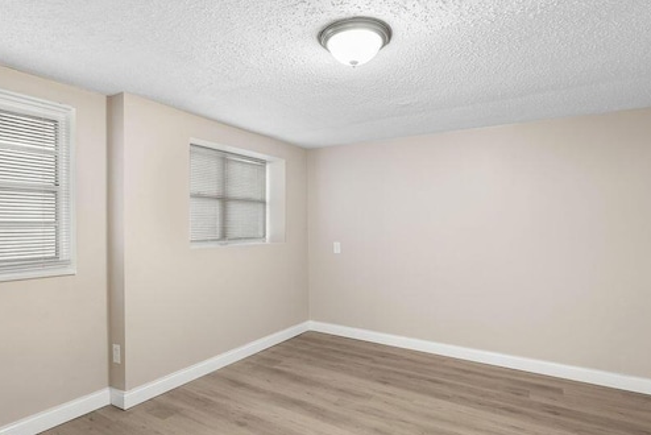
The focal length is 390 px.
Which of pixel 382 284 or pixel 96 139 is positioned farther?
pixel 382 284

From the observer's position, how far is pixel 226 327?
373cm

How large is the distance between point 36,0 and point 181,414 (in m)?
2.60

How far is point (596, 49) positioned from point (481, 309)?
251 centimetres

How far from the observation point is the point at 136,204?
292cm

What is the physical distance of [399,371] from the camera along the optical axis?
3.70m

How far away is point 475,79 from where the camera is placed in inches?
108

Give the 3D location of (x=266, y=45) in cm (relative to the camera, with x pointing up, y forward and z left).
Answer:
(94, 217, 33)

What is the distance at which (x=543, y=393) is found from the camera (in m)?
3.27

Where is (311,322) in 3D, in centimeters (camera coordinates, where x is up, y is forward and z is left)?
(-135, 498, 19)

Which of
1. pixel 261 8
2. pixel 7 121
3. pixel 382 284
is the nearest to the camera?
pixel 261 8

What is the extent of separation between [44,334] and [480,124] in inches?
157

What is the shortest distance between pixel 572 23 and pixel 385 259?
2.93 m

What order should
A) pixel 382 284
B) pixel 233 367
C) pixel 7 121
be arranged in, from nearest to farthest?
pixel 7 121, pixel 233 367, pixel 382 284

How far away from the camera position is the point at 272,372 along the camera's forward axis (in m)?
3.58

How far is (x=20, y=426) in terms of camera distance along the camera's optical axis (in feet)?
7.62

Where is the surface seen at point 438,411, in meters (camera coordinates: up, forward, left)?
(-1.43, 2.90, -0.82)

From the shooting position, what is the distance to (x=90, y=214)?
2782 mm

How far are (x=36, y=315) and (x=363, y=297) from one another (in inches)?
127

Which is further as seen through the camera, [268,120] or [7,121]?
[268,120]

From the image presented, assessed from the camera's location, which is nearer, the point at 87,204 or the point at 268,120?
the point at 87,204

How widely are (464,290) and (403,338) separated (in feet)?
2.84

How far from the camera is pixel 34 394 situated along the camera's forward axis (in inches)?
95.4
